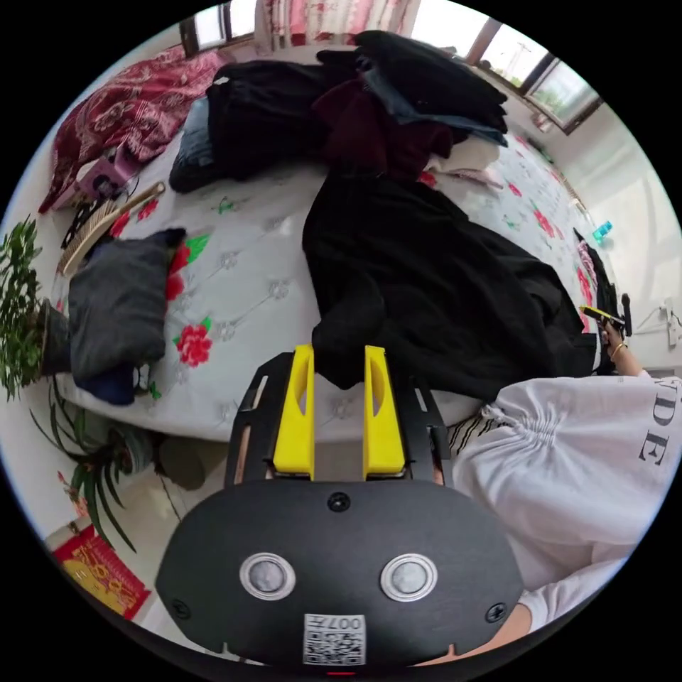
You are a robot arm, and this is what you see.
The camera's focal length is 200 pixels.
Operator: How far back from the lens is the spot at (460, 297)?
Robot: 0.321 m
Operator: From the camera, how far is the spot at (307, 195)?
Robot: 0.354 m
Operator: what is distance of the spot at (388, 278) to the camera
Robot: 0.324 m
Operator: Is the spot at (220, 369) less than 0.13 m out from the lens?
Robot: no
